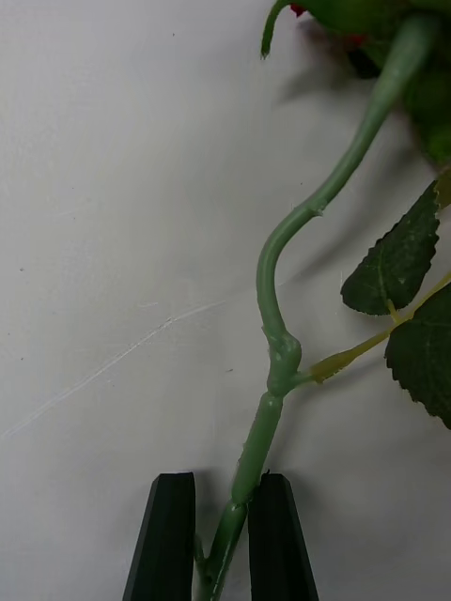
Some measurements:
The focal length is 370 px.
need distance point (111,168) to point (218,268)
Answer in metres. Roughly is fine.
Answer: approximately 0.05 m
Point (218,268) is less than 0.06 m from camera, true? Answer yes or no.
Answer: no
Camera-to-point (111,168) range? Answer in metres. Roughly is fine.
Answer: approximately 0.12 m
Work out how far point (253,495) is from the camera's viewpoint. Answer in metres. Roughly is fine.
Answer: approximately 0.10 m
